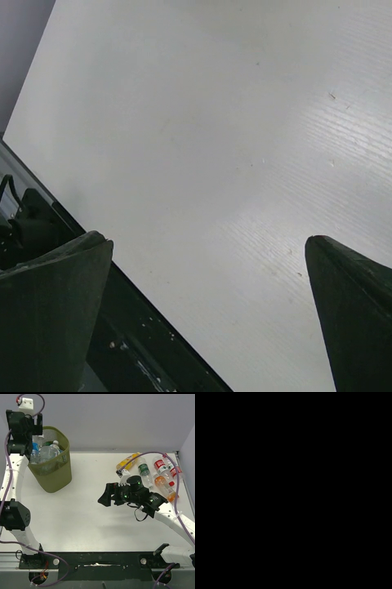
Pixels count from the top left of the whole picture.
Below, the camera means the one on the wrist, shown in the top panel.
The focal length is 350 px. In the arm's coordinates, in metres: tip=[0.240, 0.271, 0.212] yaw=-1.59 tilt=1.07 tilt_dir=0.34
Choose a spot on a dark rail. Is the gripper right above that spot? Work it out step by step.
Dark rail: pixel (140, 352)
Spot straight below the gripper: (329, 232)
Error right in the picture: about -0.231 m
Error up in the picture: about -0.150 m
Picture right, in the arm's axes = (cos(yaw), sin(yaw)) = (cos(-1.59), sin(-1.59)) = (-0.019, -1.000)
Picture up, in the arm's axes = (-sin(yaw), cos(yaw)) = (1.000, -0.019)
Move = error right * picture right + error up * picture up = -0.231 * (-0.019, -1.000) + (-0.150) * (1.000, -0.019) = (-0.146, 0.234) m
Target = tip + move = (0.240, 0.271) + (-0.146, 0.234) = (0.094, 0.505) m
Distance to move = sqrt((-0.146)^2 + 0.234^2) = 0.276 m
Lined up (within 0.02 m)? 0.276 >= 0.02, so no
